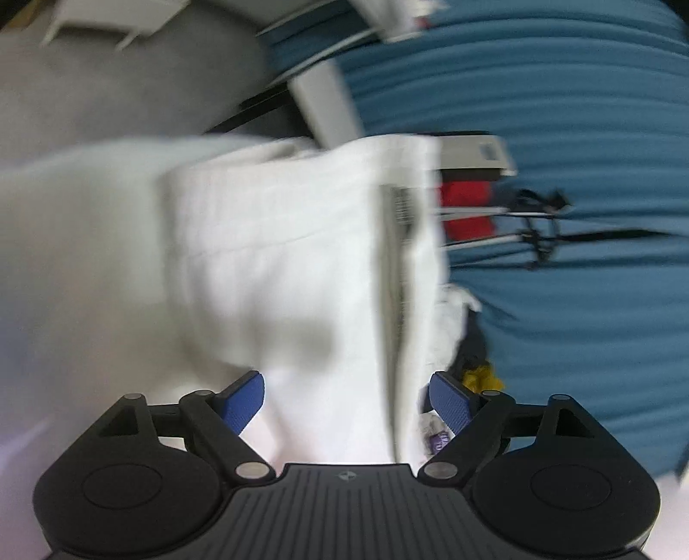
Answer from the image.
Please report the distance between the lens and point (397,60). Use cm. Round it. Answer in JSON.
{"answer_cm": 125}

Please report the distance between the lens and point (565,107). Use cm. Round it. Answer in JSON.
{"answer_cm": 104}

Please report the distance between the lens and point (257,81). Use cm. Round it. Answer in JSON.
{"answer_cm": 129}

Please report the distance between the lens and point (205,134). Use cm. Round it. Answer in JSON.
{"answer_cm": 102}

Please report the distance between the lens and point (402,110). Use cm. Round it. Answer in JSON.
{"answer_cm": 134}

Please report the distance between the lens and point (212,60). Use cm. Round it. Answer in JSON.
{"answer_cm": 102}

